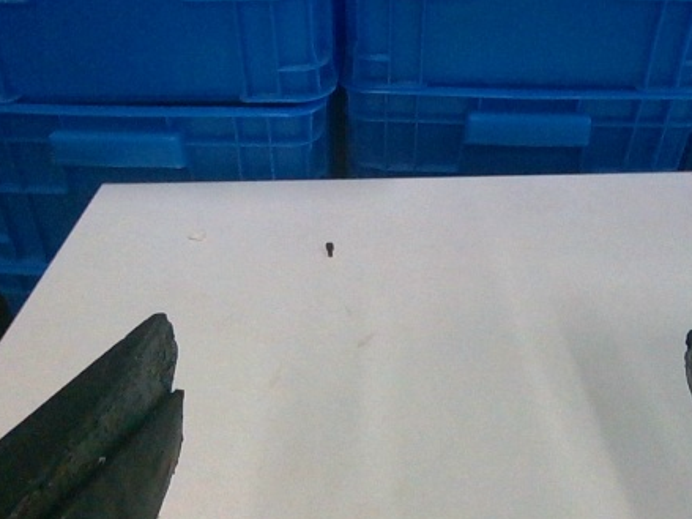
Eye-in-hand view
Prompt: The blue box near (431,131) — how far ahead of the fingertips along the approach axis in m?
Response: 0.412 m.

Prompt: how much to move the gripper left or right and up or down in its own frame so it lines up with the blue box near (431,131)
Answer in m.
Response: Right by 0.031 m, then down by 0.170 m.

